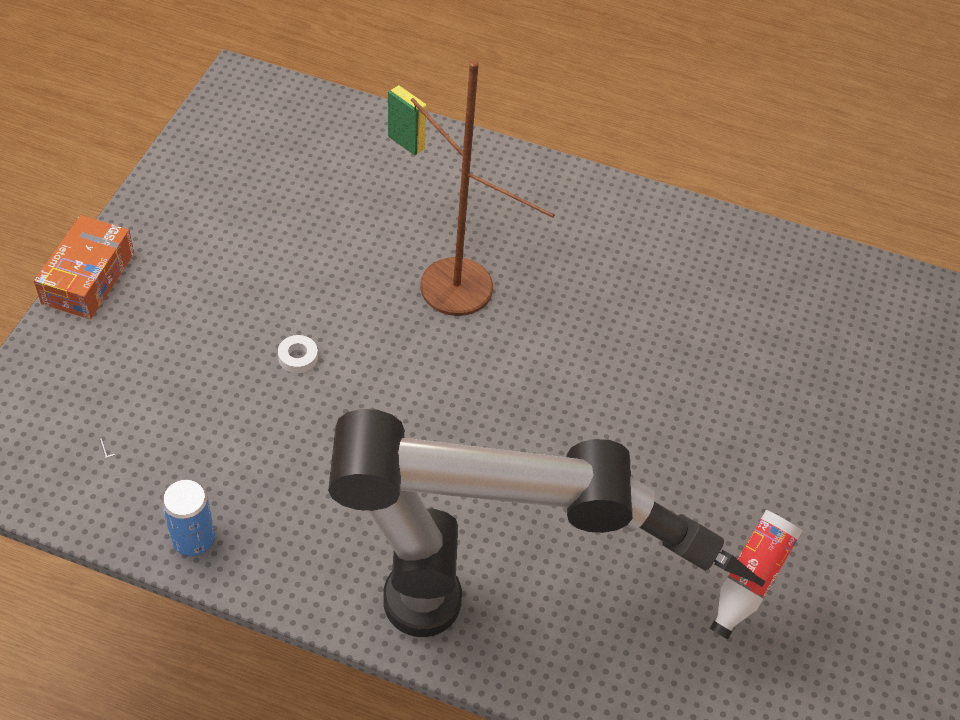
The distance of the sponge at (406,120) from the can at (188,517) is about 0.72 m.
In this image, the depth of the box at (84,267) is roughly 2.26 m.
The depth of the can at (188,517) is 1.93 m.
